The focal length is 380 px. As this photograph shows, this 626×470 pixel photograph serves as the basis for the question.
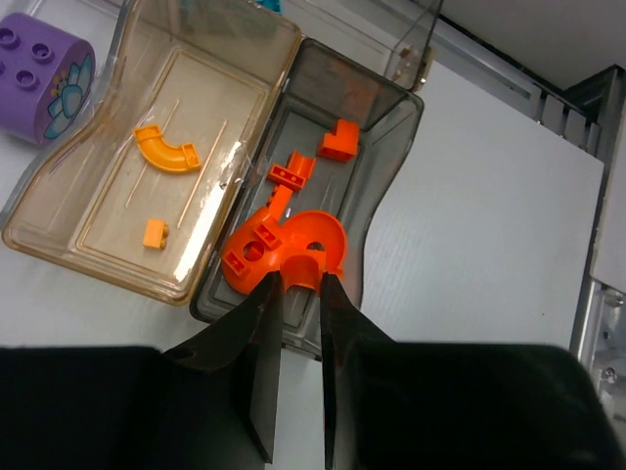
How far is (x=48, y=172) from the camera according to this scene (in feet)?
0.543

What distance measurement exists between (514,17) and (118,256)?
389 millimetres

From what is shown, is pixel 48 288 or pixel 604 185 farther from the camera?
pixel 604 185

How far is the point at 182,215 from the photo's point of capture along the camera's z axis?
234mm

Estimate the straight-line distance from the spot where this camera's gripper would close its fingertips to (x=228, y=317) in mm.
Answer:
54

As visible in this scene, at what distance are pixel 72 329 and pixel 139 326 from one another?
3.4 centimetres

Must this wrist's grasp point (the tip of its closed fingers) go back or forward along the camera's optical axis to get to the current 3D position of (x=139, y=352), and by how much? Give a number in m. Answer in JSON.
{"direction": "back", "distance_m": 0.113}

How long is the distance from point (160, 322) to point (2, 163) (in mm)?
125

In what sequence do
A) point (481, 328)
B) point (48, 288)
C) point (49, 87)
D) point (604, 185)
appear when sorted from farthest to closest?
point (604, 185) > point (481, 328) > point (48, 288) > point (49, 87)

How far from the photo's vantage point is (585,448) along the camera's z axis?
2.9 centimetres

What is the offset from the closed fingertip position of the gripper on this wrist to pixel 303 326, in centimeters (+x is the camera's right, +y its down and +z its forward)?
(-0.2, 4.0, 9.9)

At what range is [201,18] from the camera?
0.220 metres

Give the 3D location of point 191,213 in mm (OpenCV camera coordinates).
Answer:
(-77, -16, 237)

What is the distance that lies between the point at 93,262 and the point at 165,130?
0.091 meters

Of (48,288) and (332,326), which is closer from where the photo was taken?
(332,326)

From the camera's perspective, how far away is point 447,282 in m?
0.287

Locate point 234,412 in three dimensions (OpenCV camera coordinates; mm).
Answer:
(-13, 27, 60)

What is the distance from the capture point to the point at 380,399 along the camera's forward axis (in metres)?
0.031

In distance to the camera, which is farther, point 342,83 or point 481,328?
point 481,328

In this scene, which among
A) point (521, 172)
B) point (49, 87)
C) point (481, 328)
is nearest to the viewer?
point (49, 87)

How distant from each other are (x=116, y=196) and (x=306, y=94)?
13.5cm

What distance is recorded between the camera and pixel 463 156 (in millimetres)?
307

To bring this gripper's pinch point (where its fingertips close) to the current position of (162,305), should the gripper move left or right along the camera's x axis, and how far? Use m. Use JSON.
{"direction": "left", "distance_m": 0.085}

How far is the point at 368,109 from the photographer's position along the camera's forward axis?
0.248 metres

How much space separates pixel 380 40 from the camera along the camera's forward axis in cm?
29.5

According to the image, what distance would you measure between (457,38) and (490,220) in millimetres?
174

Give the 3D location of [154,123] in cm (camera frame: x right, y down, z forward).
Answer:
(-10.0, -7.2, 23.6)
